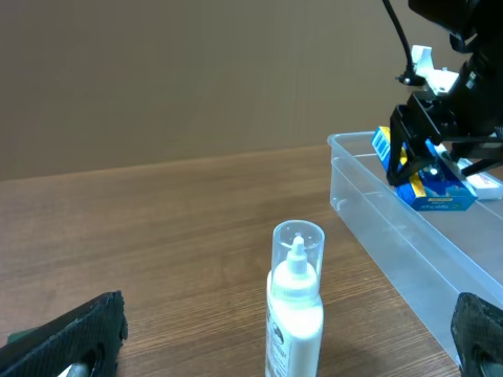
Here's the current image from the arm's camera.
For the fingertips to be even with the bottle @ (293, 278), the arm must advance 7.5 centimeters.
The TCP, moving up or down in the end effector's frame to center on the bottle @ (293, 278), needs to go 5.3 centimeters down.
